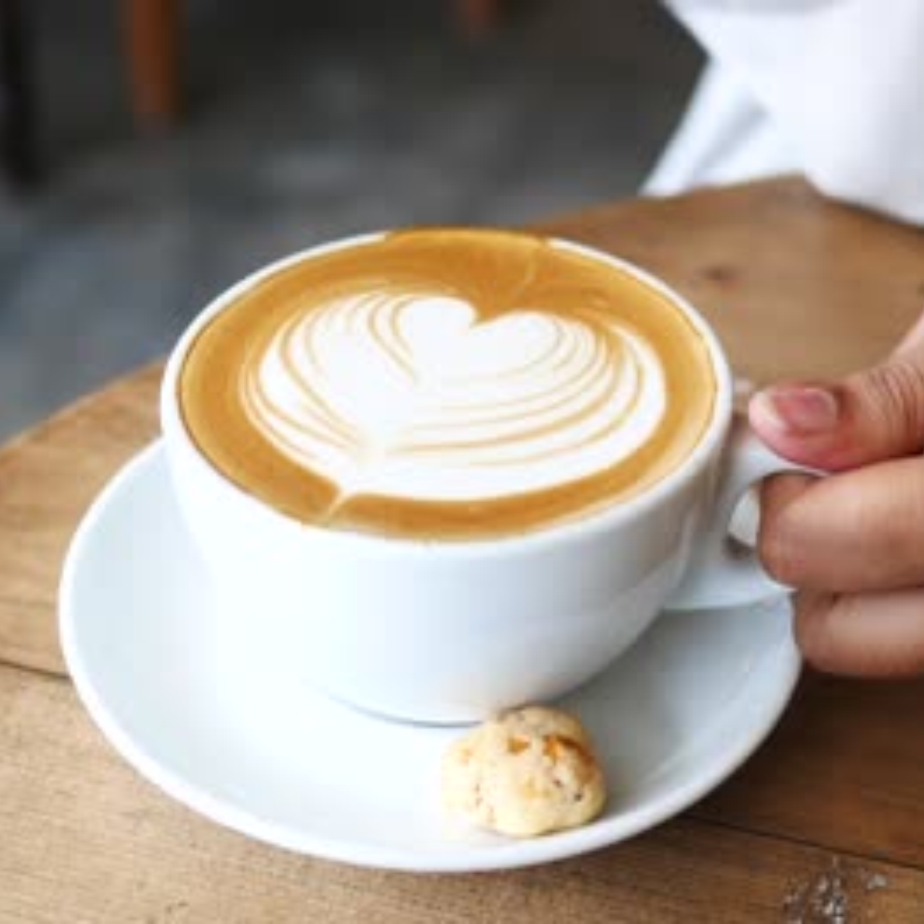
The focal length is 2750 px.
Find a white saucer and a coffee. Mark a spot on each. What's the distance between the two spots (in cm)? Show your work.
White saucer: pixel (355, 754), depth ~ 55.0 cm
Coffee: pixel (449, 383), depth ~ 55.2 cm
Difference in the image plane ~ 7.7 cm
Depth difference = 55.2 - 55.0 = 0.2 cm
Straight-line distance = sqrt(difference in the image plane**2 + depth difference**2) = sqrt(7.7**2 + 0.2**2) = 7.7 cm
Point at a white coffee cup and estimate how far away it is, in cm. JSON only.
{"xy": [474, 586], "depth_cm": 51.6}
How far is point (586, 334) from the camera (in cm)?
57.3
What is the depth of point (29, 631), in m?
0.591
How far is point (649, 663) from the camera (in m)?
0.577
